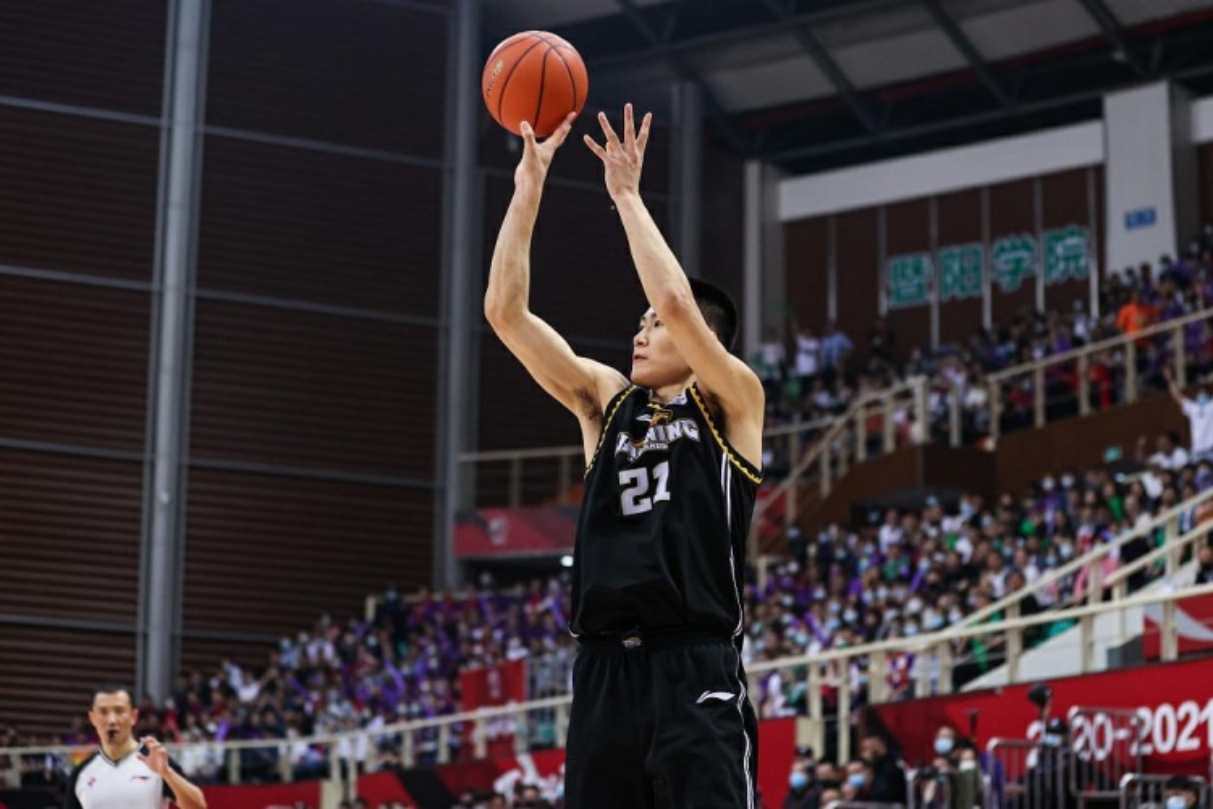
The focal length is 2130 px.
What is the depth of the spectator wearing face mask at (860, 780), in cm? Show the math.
Edge pixels: (859, 759), (856, 801)
Physical span ≈ 31.2 cm
Span in the image = √((859 - 856)² + (801 - 759)²) = 42 px
Distance = focal length × physical span / span in the image = 2130 × 31.2 / 42 = 1582.3 cm
